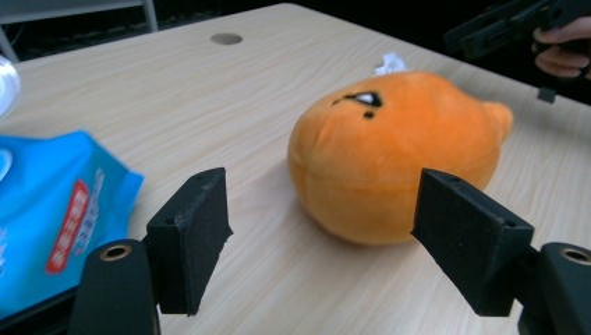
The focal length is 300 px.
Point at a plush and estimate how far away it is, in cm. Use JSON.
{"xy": [399, 123], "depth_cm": 16.3}
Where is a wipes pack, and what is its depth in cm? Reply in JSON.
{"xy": [68, 187], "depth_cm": 15.8}
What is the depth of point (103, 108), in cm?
31.2
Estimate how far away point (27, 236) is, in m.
0.132
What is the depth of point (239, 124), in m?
0.314
